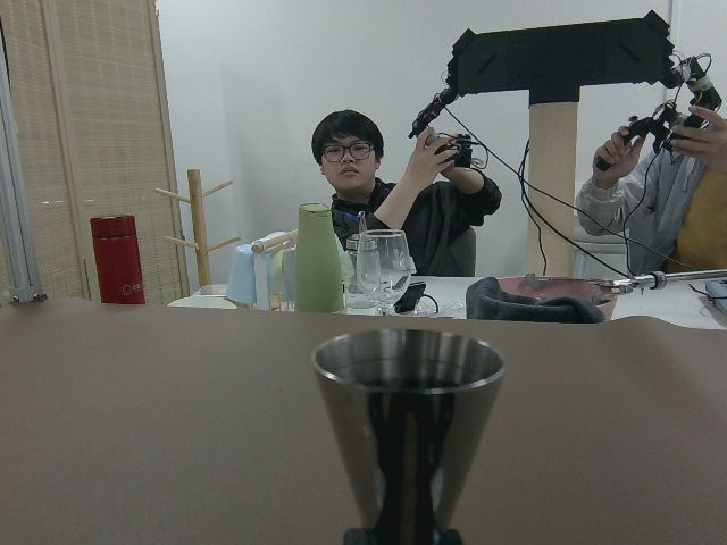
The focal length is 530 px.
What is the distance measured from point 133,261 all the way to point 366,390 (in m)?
0.789

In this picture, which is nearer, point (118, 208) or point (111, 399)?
point (111, 399)

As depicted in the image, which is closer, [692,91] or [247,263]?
[247,263]

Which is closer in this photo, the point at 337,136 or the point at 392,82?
the point at 337,136

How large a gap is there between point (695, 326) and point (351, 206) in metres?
0.900

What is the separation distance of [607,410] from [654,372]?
0.091 m

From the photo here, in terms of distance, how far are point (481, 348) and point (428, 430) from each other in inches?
1.19

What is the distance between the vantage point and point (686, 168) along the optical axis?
1365 mm

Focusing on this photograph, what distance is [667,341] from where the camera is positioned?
52.4 cm

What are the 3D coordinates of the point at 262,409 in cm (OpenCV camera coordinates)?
(-8.1, 10.7, 42.3)

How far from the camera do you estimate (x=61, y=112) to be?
152.3cm

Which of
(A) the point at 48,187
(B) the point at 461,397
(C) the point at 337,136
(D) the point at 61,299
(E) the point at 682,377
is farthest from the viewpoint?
(A) the point at 48,187

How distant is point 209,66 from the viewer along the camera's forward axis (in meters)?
2.587

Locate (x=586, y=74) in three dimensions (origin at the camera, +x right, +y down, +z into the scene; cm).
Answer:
(44.9, -40.6, 106.4)

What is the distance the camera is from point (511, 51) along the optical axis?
42.94 inches

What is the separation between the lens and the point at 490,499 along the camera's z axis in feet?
0.990

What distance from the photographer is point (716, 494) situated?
295 millimetres

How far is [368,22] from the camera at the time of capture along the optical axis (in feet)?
7.819

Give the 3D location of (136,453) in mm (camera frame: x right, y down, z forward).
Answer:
(-157, 123, 364)

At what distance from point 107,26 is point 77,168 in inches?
18.62

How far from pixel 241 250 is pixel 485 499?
62.3 centimetres

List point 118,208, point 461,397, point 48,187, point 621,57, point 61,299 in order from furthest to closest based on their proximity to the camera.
point 118,208
point 48,187
point 621,57
point 61,299
point 461,397

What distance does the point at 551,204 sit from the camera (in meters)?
1.125
